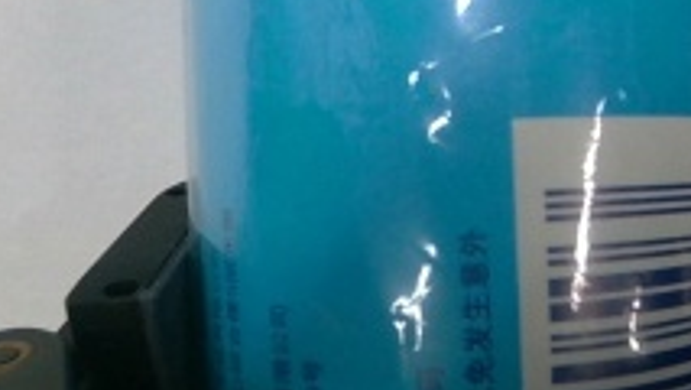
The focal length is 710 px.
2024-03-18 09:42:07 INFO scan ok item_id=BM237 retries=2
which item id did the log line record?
the log line recorded item id BM237.
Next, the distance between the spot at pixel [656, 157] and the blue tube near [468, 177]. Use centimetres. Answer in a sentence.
They're about 1.7 cm apart.
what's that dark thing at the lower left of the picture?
it's a dark, blocky part with a hole in it, likely part of the gripper.
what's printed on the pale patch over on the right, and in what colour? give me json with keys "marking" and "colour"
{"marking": "barcode", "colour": "dark blue"}
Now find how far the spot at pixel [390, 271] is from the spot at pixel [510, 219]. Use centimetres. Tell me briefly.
~1.1 cm
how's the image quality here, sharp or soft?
soft and a bit blurry
